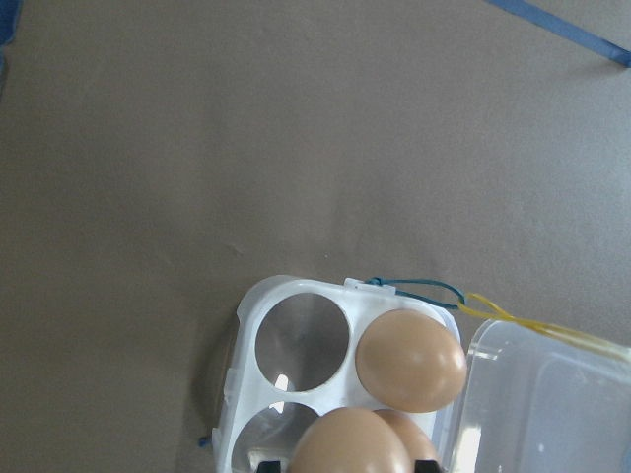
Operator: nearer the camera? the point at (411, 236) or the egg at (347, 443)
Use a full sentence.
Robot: Of the egg at (347, 443) and the point at (411, 236), the one nearer the lens is the egg at (347, 443).
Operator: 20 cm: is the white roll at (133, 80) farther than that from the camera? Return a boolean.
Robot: The camera can't see the white roll from here.
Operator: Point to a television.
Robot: I can't tell, because I don't see any television.
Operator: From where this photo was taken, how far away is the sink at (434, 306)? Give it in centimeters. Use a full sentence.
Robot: I can't see the sink here.
